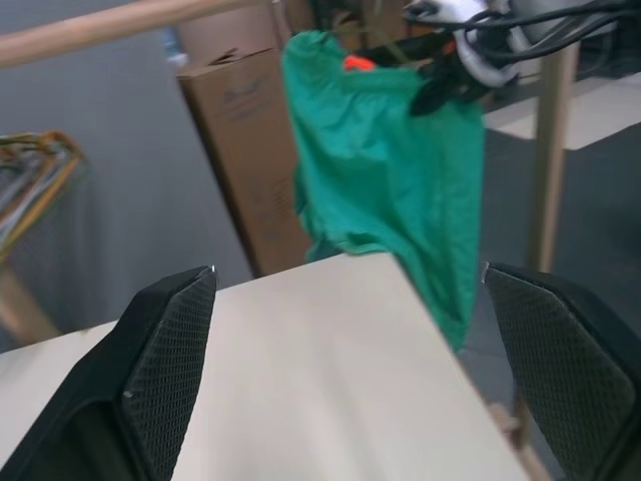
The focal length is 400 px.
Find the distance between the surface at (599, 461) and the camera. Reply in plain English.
Relative to the camera, the surface at (599, 461) sits at a depth of 65 millimeters.

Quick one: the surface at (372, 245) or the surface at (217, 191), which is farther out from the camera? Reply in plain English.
Comparing how far the surface at (217, 191) and the surface at (372, 245) are from the camera, the farther is the surface at (217, 191).

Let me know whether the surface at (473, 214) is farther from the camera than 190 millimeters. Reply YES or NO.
YES

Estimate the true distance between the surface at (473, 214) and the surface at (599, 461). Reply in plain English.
The direct distance between the surface at (473, 214) and the surface at (599, 461) works out to 421 millimeters.

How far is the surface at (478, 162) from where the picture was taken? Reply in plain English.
Seen from the camera, the surface at (478, 162) lies at a depth of 438 millimeters.

